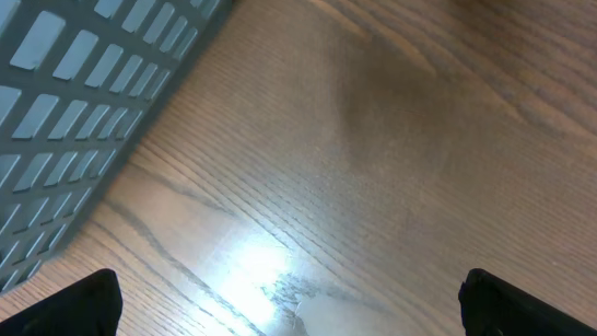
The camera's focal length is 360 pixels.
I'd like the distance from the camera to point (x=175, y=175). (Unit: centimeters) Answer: approx. 30.9 cm
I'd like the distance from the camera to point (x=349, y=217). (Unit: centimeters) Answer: approx. 29.1 cm
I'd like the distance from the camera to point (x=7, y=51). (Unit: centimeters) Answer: approx. 13.0 cm
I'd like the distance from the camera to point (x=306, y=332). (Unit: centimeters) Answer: approx. 29.6 cm
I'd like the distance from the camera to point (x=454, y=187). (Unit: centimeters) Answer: approx. 28.2 cm
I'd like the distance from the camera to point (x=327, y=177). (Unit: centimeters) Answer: approx. 29.4 cm
